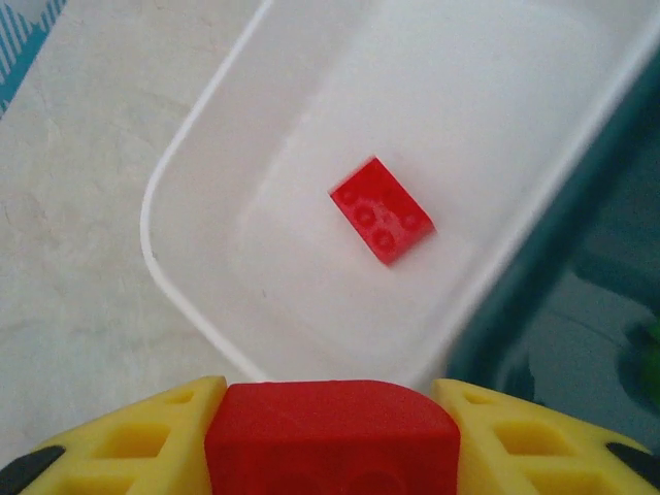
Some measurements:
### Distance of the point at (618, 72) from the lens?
Approximately 19.2cm

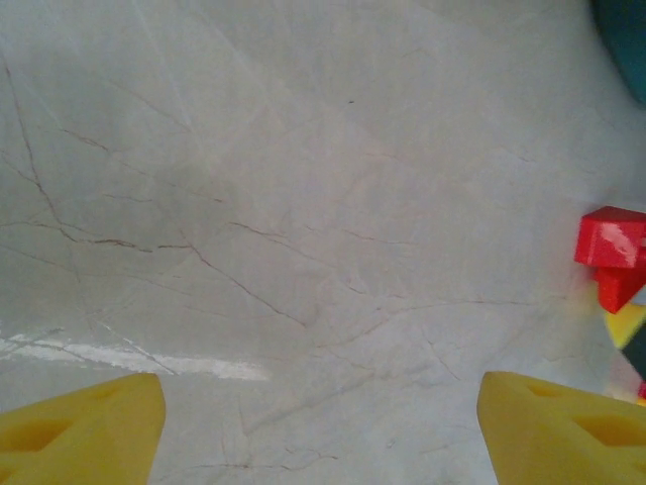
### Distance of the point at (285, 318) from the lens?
Approximately 15.6cm

